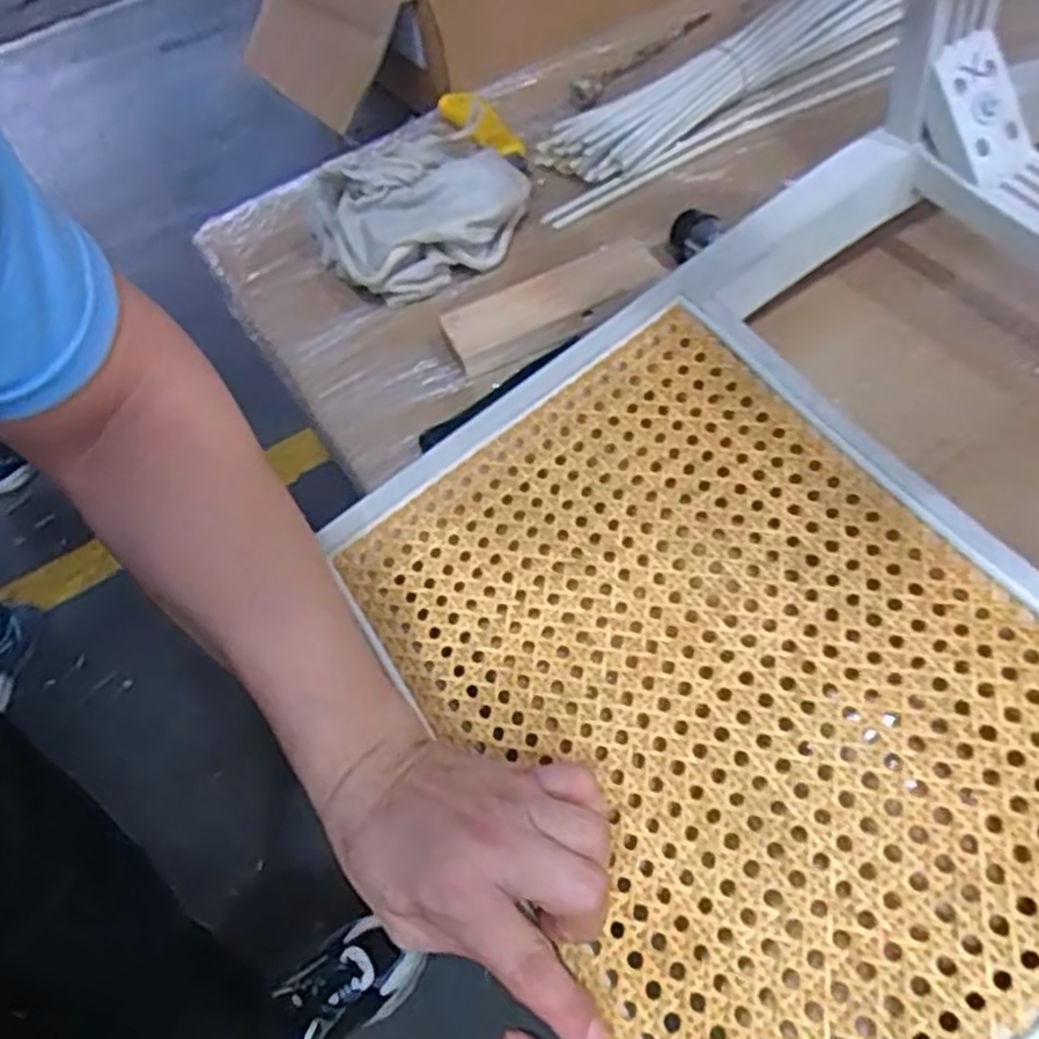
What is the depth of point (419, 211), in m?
0.654
